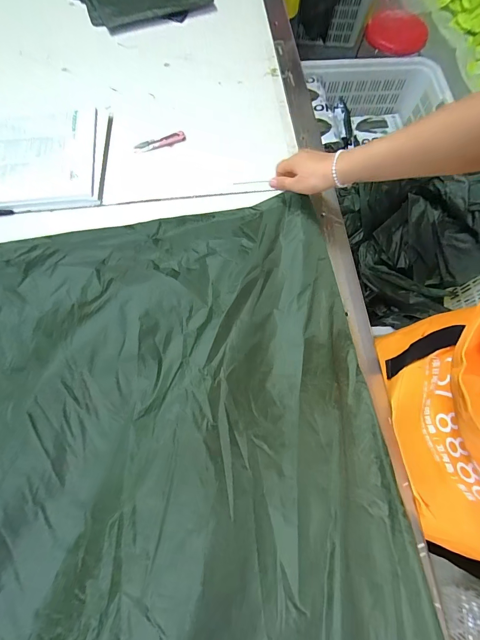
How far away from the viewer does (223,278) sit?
46.9 cm

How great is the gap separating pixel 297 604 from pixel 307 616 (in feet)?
0.052

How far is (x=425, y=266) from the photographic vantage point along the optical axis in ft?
3.589

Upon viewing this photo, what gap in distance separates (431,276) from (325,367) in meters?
0.904

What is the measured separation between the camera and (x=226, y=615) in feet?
1.104

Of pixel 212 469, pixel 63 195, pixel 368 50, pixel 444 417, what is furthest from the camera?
pixel 368 50

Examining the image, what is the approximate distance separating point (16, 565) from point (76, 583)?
7.3 centimetres

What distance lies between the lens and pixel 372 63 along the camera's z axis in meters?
1.328

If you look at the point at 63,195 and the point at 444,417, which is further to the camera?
the point at 63,195

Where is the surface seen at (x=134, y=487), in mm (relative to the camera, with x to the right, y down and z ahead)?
(-127, 203, 368)

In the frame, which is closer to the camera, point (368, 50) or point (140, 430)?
point (140, 430)

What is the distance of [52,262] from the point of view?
48.8 cm

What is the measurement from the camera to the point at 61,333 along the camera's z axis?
1.423ft

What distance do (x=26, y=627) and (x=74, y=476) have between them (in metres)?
0.159

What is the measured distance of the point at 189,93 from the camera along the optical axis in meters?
0.651

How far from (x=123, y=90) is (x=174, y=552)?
0.820 meters

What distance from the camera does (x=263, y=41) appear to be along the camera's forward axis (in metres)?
0.680

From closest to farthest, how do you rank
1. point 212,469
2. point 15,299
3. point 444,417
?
point 444,417 < point 212,469 < point 15,299

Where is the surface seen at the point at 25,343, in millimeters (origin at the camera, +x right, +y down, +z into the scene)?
(-305, 34, 433)

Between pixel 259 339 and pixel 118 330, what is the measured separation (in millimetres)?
202

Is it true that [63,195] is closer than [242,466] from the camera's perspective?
No

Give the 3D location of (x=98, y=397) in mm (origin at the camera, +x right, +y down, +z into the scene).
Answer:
(-192, 105, 411)

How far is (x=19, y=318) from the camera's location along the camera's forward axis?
0.450 metres
